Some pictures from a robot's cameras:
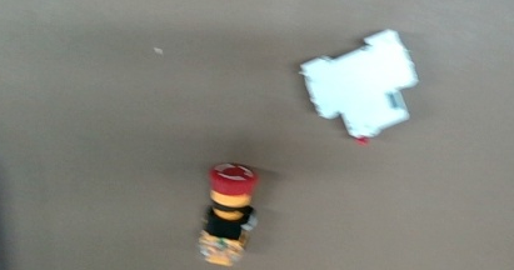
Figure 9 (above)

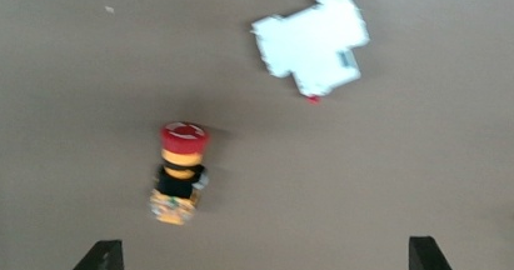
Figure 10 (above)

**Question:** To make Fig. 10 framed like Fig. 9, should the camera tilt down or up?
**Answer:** up

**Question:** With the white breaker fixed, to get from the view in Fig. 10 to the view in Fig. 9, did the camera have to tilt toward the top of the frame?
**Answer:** yes

